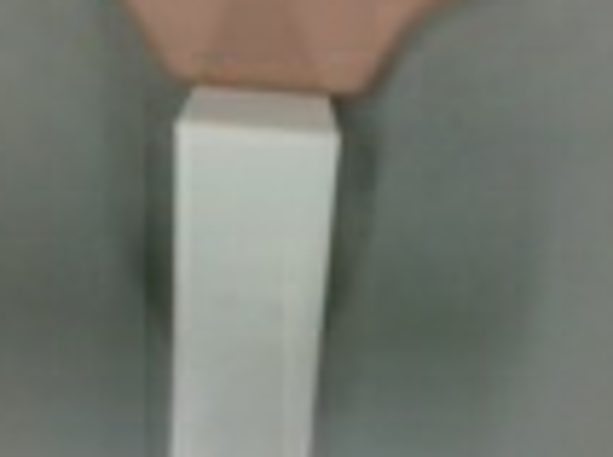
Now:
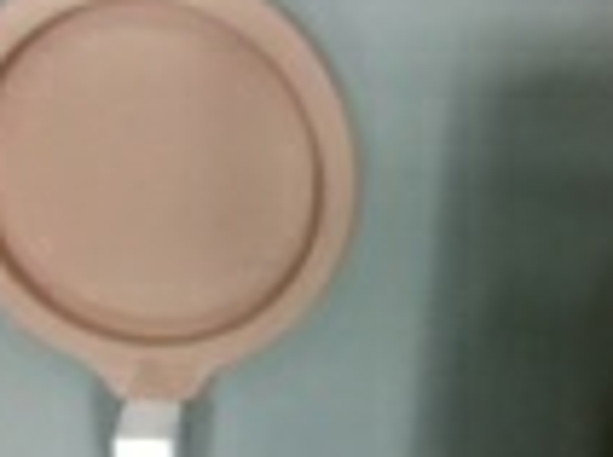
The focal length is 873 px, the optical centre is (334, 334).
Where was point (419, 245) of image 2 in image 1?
out of view
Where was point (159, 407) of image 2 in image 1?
[271, 98]
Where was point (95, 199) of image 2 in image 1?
out of view
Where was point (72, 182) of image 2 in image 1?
out of view
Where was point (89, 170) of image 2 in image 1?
out of view
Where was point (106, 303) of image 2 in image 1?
out of view
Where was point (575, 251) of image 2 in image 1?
out of view
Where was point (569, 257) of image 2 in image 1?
out of view
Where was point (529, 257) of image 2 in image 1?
out of view
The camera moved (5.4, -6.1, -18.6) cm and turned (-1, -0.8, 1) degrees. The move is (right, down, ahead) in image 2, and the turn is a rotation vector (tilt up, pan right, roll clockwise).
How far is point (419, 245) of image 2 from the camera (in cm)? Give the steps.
In image 1: out of view, so can't triangulate
Depth ~ 31.0 cm
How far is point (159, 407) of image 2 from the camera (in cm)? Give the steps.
In image 1: (271, 98)
Lens distortion: small
Without the rotation = (271, 98) rotated by (1, 0.8, -1) degrees = (279, 83)
Shift in y = 83 - 407 = -324 px
Pixels from centre = 83 - 334 = -251 px
Depth = (focal length * move down - pixels from centre * move ahead) / shift = (873 * (-6.1) - (-251) * (-18.6)) / (-324) = (-5325.3 - 4668.6) / (-324) = -9993.9 / (-324) = 30.8 cm
